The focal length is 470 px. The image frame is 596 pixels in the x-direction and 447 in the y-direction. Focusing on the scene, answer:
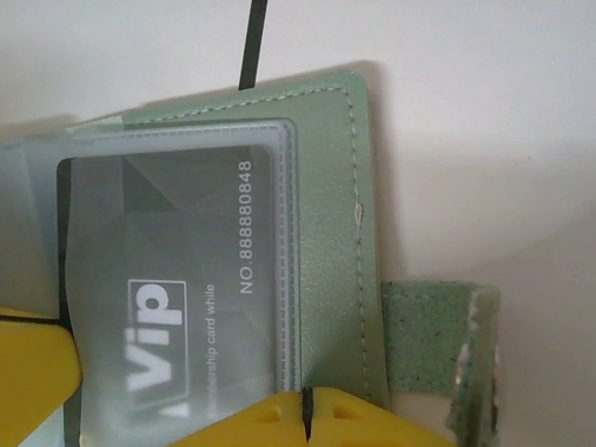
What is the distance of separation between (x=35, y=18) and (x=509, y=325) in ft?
0.463

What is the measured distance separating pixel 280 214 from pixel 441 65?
0.043m

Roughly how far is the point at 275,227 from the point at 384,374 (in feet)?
0.118

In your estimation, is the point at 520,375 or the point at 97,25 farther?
the point at 97,25

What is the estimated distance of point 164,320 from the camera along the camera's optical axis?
3.95 inches

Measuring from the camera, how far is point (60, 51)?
12.6cm

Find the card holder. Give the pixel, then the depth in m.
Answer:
[329,194], 0.092 m

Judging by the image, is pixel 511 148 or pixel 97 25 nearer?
pixel 511 148

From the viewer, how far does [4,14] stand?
0.134m

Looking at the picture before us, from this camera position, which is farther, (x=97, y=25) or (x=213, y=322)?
(x=97, y=25)

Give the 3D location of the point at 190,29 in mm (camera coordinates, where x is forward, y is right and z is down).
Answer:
(112, -25, -46)

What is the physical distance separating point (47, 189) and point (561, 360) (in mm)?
118

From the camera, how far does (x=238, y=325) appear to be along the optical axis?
0.312 feet

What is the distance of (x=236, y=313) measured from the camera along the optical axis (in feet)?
0.313

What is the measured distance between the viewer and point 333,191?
0.303 feet

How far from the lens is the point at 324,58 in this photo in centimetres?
10.0

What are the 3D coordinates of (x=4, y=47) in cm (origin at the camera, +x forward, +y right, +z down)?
(13.3, -8.3, -5.0)

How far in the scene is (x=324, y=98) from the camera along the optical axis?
0.095 meters
